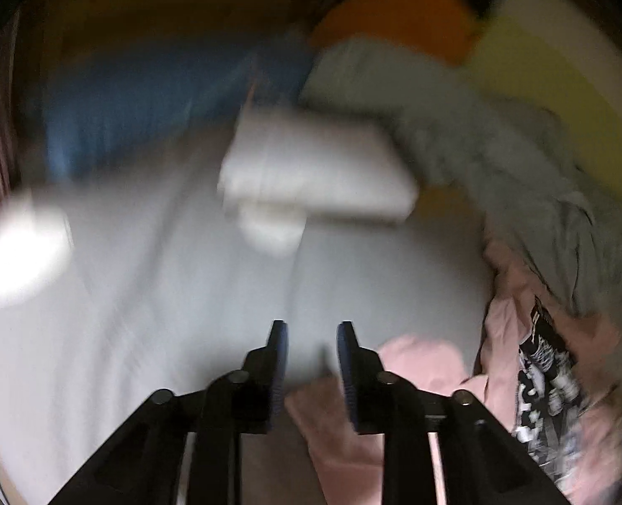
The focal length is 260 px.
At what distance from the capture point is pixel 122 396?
0.338ft

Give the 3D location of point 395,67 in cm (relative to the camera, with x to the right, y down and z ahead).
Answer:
(15.5, -34.2, 36.7)

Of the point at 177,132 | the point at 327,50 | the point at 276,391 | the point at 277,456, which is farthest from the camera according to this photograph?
the point at 327,50

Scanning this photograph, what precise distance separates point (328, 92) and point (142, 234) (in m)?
0.368

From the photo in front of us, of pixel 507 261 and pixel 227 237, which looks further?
pixel 507 261

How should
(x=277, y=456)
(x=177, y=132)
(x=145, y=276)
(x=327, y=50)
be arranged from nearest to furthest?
(x=277, y=456) < (x=145, y=276) < (x=177, y=132) < (x=327, y=50)

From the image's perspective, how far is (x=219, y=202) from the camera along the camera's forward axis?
21.9 cm

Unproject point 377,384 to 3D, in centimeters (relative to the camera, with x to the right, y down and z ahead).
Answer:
(2.2, 4.4, 7.5)

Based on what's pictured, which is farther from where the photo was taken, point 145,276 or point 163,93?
point 163,93

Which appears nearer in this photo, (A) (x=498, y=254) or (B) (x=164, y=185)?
(B) (x=164, y=185)

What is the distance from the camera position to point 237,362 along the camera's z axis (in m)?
0.143

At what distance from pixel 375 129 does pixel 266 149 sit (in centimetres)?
16.9

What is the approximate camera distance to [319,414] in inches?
5.08

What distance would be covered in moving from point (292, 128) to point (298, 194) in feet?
0.369

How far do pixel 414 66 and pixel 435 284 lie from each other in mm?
427

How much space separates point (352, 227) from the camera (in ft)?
0.818

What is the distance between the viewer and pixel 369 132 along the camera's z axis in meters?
0.302

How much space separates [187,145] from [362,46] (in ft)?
1.274

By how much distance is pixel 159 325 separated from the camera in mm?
140

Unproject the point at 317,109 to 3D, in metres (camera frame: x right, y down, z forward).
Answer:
(0.011, -0.250, 0.400)

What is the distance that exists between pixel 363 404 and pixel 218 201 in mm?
202

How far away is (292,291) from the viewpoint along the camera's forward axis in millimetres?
186

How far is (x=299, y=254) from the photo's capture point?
0.687 feet
